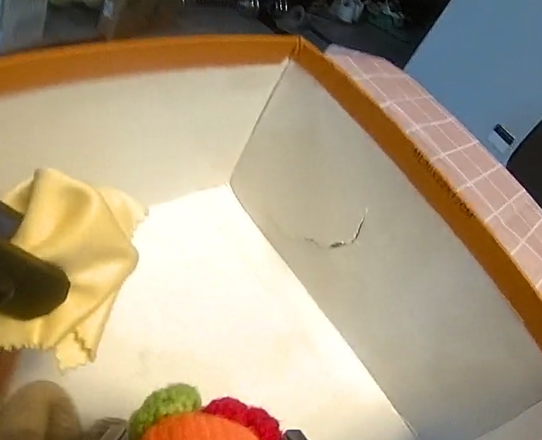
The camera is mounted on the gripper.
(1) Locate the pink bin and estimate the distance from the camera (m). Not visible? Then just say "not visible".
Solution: not visible
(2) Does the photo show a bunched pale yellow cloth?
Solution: yes
